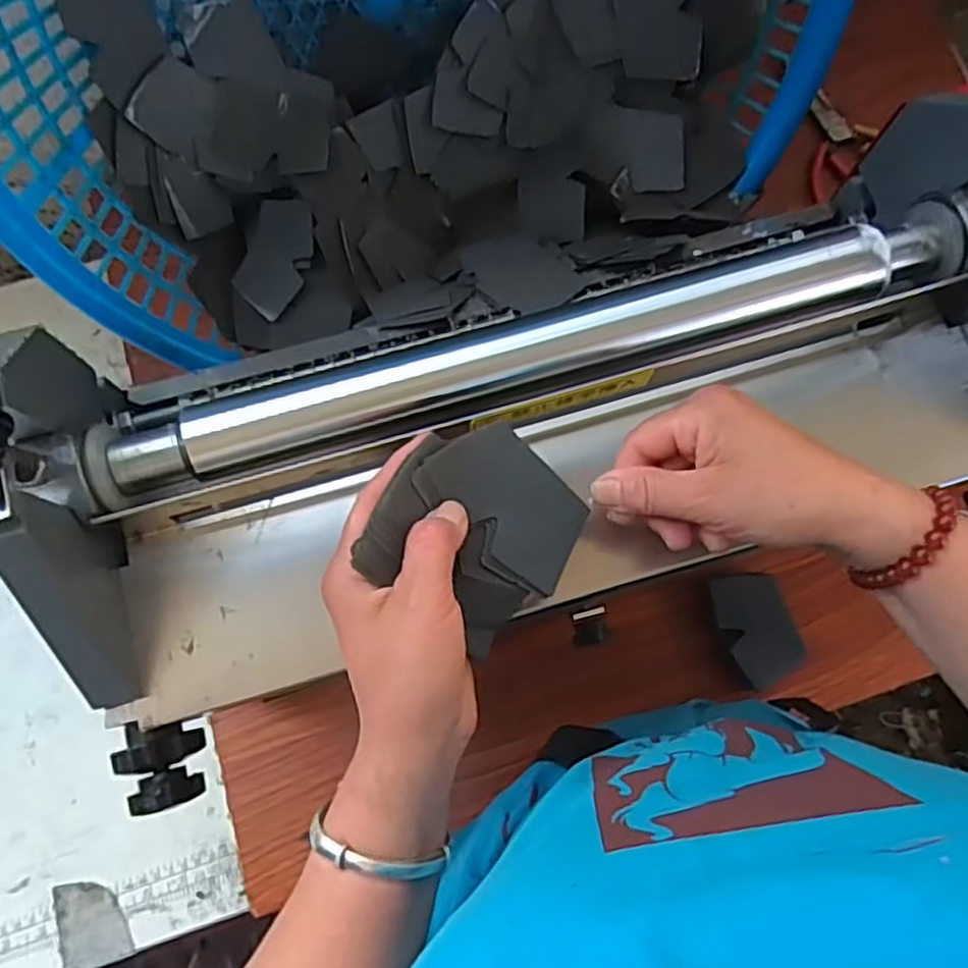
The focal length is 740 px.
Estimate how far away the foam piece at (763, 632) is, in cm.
55.9
